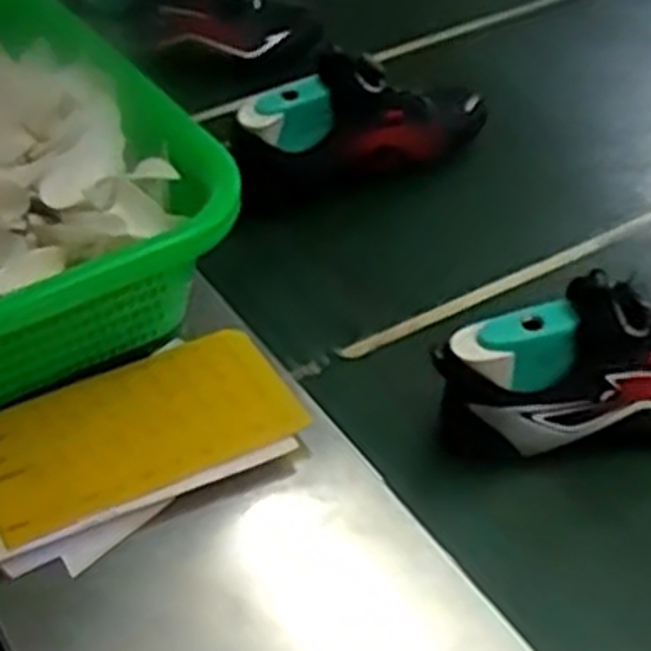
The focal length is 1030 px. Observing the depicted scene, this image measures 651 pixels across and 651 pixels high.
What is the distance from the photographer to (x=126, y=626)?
52.5 centimetres

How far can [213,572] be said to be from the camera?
547 millimetres

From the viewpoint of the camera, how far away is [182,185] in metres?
0.658

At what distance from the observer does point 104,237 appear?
23.57 inches

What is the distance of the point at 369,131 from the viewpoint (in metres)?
0.829

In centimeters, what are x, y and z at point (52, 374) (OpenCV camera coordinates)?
(-16.8, 3.0, 61.6)

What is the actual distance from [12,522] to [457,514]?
28.1 cm

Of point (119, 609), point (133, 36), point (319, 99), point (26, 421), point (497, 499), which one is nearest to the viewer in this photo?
point (119, 609)

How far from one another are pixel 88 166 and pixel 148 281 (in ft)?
0.278

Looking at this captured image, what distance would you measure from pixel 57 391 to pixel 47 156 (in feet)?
0.490

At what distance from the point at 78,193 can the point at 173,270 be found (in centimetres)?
7.5

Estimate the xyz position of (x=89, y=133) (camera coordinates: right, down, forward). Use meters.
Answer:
(-0.152, -0.123, 0.658)

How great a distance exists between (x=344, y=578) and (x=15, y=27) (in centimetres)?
53.8

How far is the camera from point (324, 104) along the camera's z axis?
0.806 meters

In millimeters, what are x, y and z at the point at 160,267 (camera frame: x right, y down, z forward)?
(-95, -33, 584)

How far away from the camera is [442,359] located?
62.9 centimetres

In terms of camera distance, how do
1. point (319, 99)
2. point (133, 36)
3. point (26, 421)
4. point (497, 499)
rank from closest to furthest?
point (26, 421)
point (497, 499)
point (319, 99)
point (133, 36)

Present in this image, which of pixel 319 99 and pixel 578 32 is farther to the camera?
pixel 578 32

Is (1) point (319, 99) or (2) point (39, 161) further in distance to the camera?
(1) point (319, 99)

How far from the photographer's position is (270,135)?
796 mm

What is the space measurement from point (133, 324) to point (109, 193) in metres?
0.082

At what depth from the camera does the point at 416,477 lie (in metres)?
0.674

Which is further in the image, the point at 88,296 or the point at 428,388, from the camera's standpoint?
the point at 428,388
